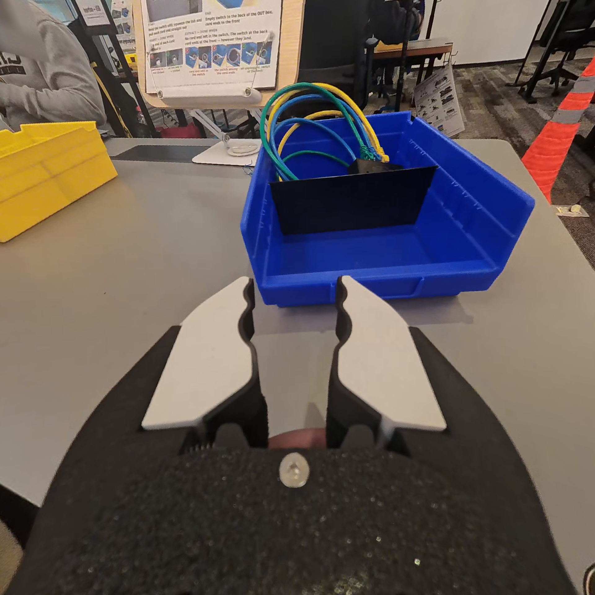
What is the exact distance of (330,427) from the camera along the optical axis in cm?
18.1

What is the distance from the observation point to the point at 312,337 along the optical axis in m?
0.24

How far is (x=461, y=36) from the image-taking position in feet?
14.93

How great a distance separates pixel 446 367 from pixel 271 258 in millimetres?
214

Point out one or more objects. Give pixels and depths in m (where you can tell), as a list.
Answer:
- black switch [370,167]
- grey table [145,257]: 0.350 m
- orange cone [560,129]: 1.243 m
- blue bin [380,273]: 0.214 m
- grey sweatshirt [45,74]
- instruction board [212,48]: 0.437 m

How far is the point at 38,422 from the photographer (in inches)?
8.05

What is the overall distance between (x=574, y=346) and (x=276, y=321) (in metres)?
0.26

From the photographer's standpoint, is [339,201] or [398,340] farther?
[339,201]

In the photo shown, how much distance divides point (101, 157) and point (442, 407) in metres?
0.72

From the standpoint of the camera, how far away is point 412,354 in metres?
0.08

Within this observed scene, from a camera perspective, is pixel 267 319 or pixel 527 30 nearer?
pixel 267 319

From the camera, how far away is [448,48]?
1.56m

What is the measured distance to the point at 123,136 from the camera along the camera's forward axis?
1258mm

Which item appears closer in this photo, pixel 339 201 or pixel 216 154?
pixel 339 201

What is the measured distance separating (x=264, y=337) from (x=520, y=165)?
542 millimetres

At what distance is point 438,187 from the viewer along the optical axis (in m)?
0.28

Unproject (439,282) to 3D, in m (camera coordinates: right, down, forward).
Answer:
(0.122, -0.013, 0.215)

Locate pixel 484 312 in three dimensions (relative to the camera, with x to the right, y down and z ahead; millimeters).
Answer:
(179, 15, 239)
